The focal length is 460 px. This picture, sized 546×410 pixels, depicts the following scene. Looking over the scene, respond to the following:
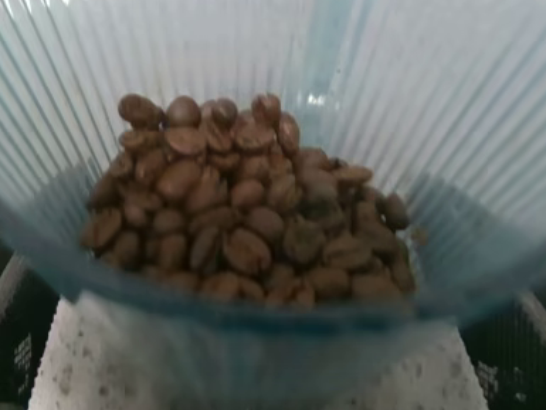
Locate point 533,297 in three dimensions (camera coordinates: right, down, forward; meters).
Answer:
(0.047, 0.017, 0.090)

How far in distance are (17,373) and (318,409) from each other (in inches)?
3.32

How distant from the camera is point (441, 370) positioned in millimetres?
142

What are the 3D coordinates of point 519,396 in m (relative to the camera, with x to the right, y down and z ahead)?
(0.044, 0.034, 0.087)

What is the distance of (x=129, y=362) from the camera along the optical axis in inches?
5.22

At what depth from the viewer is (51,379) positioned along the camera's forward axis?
0.418 feet

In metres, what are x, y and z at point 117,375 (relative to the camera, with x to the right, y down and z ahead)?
(-0.046, 0.050, 0.130)

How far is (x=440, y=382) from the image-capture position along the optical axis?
141 millimetres

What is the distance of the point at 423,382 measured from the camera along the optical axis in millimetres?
140

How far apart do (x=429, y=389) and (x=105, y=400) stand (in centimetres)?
9.3

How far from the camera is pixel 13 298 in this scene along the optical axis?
7.6 centimetres

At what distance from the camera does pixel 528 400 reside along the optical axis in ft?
0.279

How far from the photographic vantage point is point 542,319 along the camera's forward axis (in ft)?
0.281

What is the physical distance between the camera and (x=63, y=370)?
12.9cm
